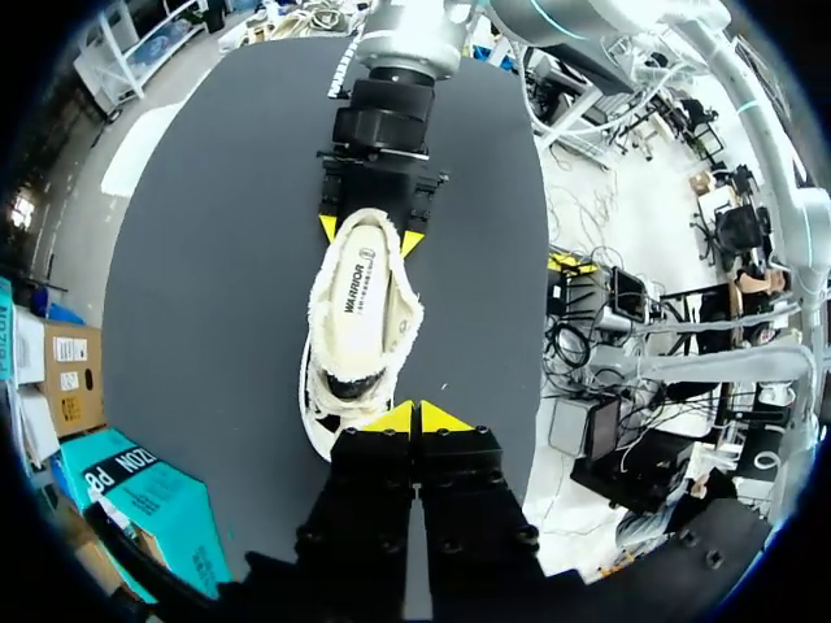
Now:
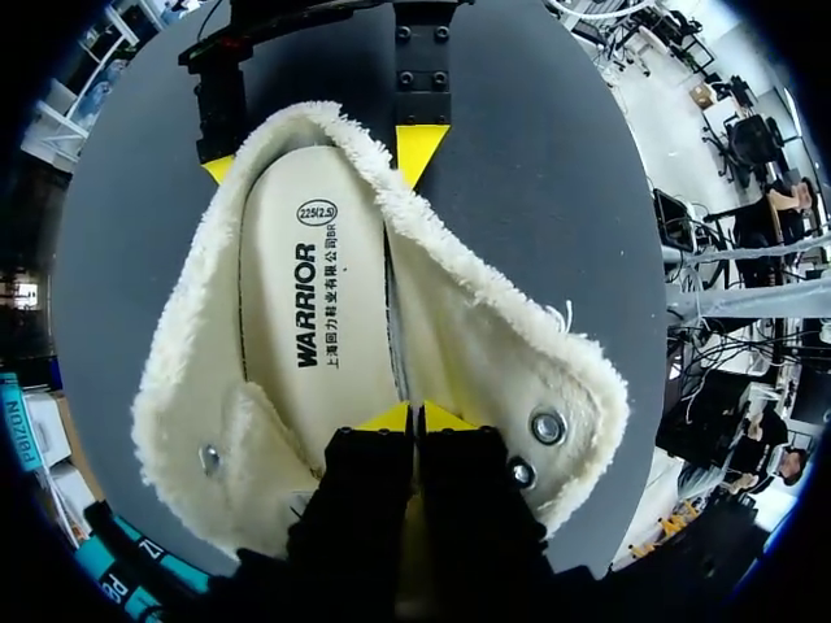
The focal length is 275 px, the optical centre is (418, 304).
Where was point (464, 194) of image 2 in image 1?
[427, 257]
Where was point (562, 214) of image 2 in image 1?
[474, 274]
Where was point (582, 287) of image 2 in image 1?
[477, 310]
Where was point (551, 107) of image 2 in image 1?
[489, 214]
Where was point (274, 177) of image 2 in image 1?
[352, 233]
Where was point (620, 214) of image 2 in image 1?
[513, 278]
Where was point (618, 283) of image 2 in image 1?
[502, 313]
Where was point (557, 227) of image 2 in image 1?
[469, 280]
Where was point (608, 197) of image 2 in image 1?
[507, 268]
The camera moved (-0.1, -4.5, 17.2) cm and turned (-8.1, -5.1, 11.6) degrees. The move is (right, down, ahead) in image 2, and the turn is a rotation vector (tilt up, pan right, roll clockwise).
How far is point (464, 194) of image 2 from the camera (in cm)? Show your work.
In image 1: (427, 257)
Lens distortion: too large to triangulate
Depth by eye ≈ 13.3 cm
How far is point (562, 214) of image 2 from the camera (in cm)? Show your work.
In image 1: (474, 274)
Lens distortion: too large to triangulate
Depth by eye ≈ 13.8 cm
